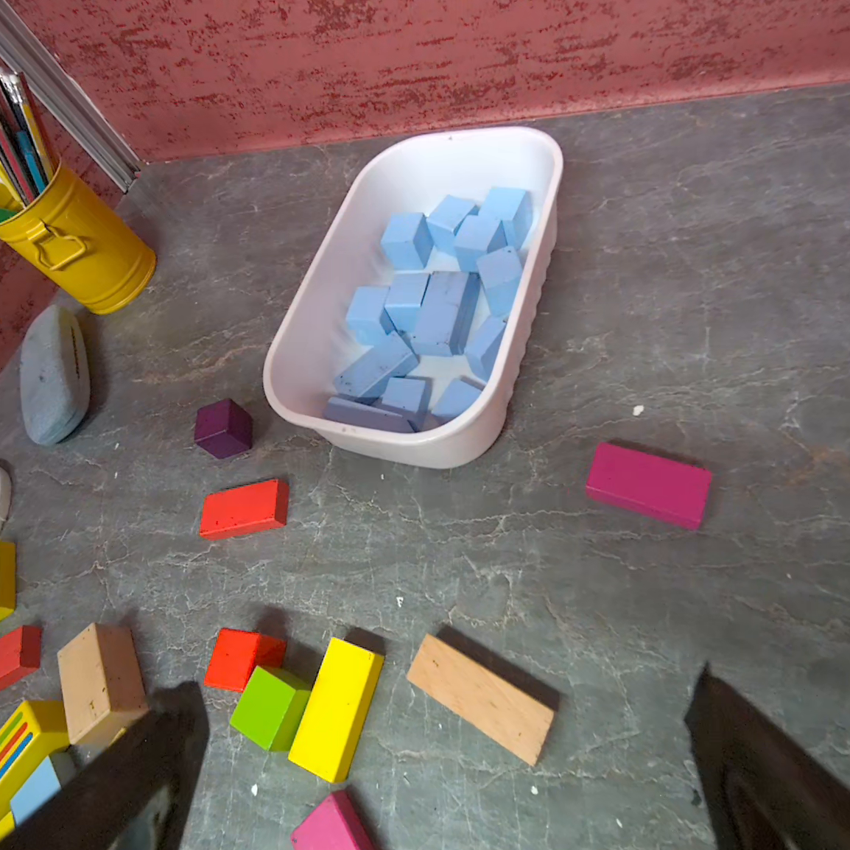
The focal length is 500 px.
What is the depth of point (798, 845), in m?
0.07
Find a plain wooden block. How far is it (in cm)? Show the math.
Location: (462, 686)
Opposite edges: (416, 658), (545, 739)
Apparent size = √((545 - 416)² + (739 - 658)²) = 152 px
True size ≈ 7.3 cm
Distance from the camera = focal length × true size / apparent size = 500 × 7.3 / 152 = 24.0 cm
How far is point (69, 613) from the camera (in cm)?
37.0
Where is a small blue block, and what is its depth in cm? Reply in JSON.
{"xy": [408, 234], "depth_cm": 39.6}
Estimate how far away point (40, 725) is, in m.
0.30
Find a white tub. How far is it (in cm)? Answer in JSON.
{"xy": [472, 160], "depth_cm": 38.7}
